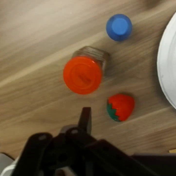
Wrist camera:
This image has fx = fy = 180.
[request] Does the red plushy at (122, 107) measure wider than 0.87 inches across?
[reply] Yes.
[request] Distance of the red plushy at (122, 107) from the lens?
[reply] 11.1 inches.
